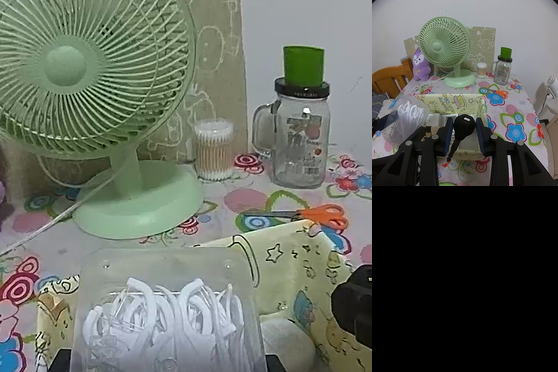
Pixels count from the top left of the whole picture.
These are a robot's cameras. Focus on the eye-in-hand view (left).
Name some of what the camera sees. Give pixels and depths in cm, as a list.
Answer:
- yellow fabric basket [305,258]: 25.6 cm

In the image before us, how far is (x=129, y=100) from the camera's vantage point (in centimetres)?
31.2

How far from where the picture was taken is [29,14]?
0.866ft

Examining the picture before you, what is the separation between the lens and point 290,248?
0.848 ft

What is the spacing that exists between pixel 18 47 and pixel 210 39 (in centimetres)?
31.5

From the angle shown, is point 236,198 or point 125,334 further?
point 236,198

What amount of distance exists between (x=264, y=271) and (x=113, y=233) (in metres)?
0.220

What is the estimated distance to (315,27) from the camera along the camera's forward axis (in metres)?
0.541

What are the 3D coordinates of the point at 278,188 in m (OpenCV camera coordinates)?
(0.125, 0.001, 0.492)

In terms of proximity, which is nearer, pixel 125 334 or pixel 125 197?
pixel 125 334

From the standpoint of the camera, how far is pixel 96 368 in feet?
0.323

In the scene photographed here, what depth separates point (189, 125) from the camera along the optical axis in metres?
0.571

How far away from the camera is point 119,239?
42.0 centimetres

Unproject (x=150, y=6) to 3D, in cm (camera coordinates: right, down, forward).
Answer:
(-2.6, -15.1, 27.9)

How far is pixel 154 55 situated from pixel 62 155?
13.7 centimetres

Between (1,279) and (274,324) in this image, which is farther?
(1,279)

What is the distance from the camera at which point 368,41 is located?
57.0 cm

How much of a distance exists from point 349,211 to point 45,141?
0.361m
